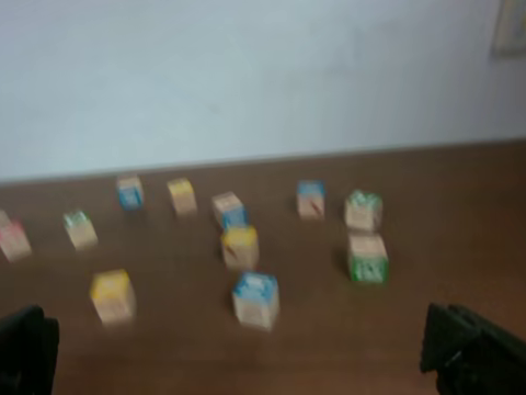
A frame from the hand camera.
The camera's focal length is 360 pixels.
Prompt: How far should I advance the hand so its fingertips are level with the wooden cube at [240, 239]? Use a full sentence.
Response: The remaining forward travel before the fingers are even with the wooden cube at [240, 239] is 0.254 m.

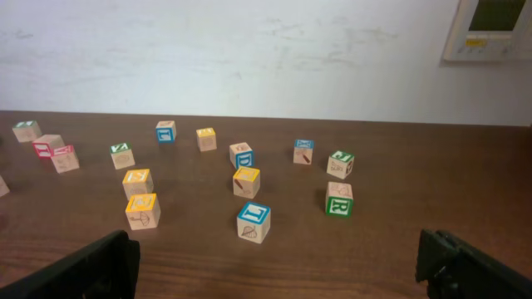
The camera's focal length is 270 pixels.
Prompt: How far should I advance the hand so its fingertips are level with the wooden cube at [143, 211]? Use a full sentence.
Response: The remaining forward travel before the fingers are even with the wooden cube at [143, 211] is 0.183 m.

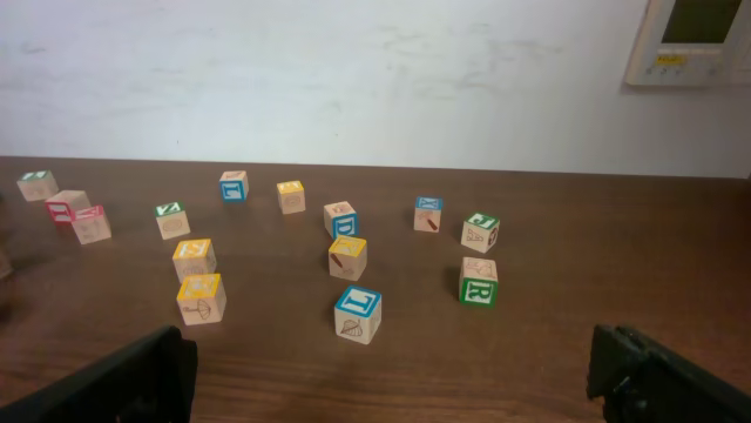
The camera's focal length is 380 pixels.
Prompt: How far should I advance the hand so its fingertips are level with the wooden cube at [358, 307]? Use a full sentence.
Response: The remaining forward travel before the fingers are even with the wooden cube at [358, 307] is 0.173 m.

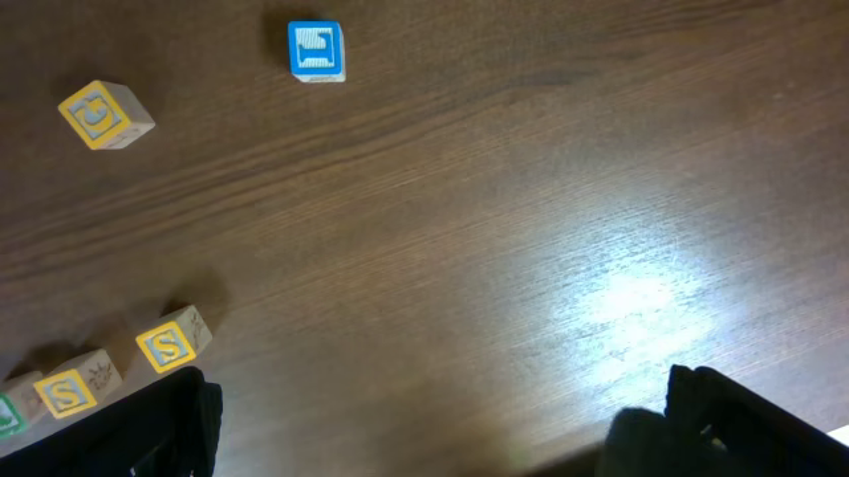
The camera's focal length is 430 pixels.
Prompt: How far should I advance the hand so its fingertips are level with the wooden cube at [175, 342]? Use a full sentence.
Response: The remaining forward travel before the fingers are even with the wooden cube at [175, 342] is 0.162 m.

